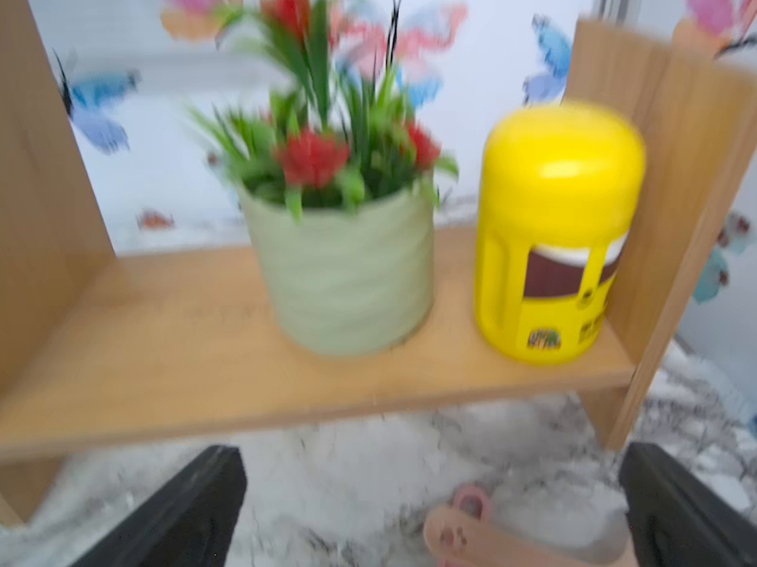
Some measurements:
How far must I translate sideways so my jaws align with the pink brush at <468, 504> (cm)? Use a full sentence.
The off-center distance of the pink brush at <468, 504> from the gripper centerline is 2.7 centimeters to the right.

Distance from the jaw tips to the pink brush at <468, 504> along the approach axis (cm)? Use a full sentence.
The fingertips would come level with the pink brush at <468, 504> after a forward move of 9.1 centimeters.

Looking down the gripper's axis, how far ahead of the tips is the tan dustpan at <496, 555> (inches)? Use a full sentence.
Along the gripper's pointing direction, the tan dustpan at <496, 555> lies ahead of the fingertips by 2.4 inches.

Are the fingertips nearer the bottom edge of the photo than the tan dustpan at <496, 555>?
No.

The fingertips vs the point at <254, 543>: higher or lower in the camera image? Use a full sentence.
The fingertips are higher in the camera image.

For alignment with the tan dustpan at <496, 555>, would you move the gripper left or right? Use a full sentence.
The side of the gripper that the tan dustpan at <496, 555> is on is the right.

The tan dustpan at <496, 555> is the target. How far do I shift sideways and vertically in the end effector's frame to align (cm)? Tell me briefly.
Move 3.9 centimeters to the right and 14.6 centimeters down.

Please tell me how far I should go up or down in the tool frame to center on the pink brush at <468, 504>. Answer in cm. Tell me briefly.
You'd move 15.3 centimeters down.

